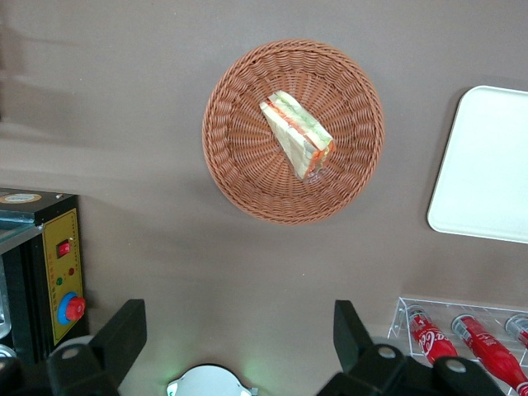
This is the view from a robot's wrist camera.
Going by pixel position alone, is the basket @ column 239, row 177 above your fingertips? yes
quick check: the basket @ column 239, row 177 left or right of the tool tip left
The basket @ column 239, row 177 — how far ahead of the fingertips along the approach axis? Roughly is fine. 42 cm
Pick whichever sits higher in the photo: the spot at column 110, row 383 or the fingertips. the fingertips
